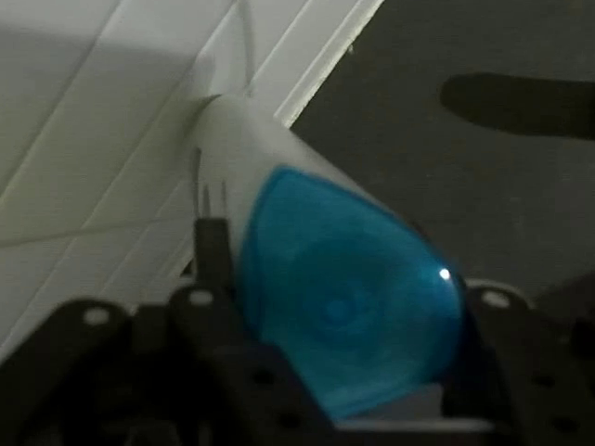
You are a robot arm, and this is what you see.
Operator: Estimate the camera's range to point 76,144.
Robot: approximately 24.9 centimetres
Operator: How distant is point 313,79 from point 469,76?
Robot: approximately 9.6 centimetres
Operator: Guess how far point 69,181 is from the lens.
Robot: approximately 26.3 centimetres
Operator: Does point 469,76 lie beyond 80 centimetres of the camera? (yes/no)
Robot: no
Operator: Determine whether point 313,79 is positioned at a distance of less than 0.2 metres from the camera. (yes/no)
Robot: no
